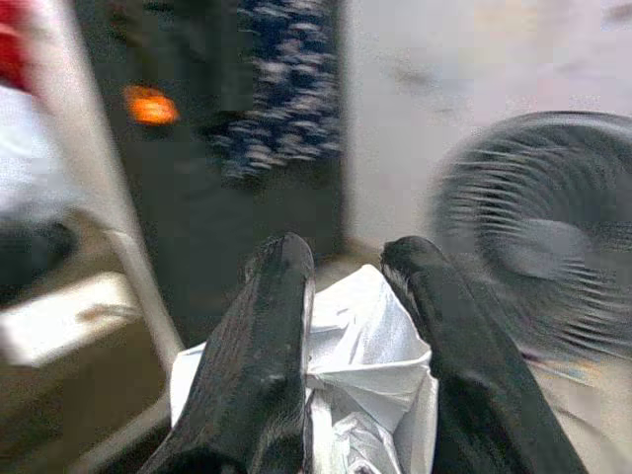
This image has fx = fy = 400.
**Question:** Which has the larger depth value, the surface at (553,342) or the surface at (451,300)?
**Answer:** The surface at (553,342)

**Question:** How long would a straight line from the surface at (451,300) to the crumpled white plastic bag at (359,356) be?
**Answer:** 2.1 centimetres

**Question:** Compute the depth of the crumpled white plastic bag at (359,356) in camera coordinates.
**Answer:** 7.9 centimetres

